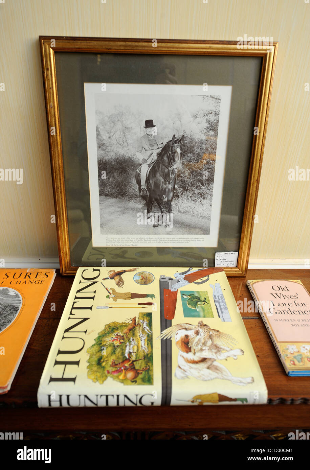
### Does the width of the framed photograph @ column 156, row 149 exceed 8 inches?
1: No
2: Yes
2: Yes

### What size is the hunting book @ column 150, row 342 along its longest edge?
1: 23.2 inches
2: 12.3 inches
2: 12.3 inches

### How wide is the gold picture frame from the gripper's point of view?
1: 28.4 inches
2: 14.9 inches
2: 14.9 inches

